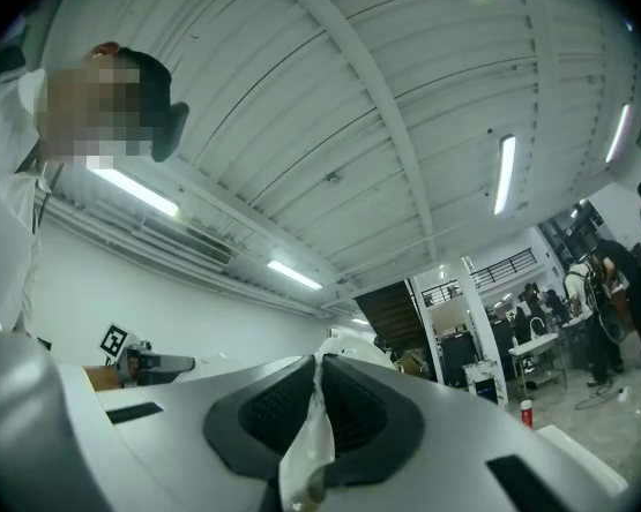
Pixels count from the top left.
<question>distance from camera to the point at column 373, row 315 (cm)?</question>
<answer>415.1 centimetres.</answer>
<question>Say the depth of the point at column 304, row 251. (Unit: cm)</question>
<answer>244.8 centimetres.</answer>
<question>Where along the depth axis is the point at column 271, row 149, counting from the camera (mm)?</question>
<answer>1398 millimetres.</answer>
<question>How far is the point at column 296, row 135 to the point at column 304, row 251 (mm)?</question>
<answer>1483 millimetres.</answer>
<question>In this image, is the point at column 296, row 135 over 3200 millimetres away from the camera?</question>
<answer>No.</answer>
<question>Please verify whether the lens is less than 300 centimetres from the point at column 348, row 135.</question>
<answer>Yes.</answer>
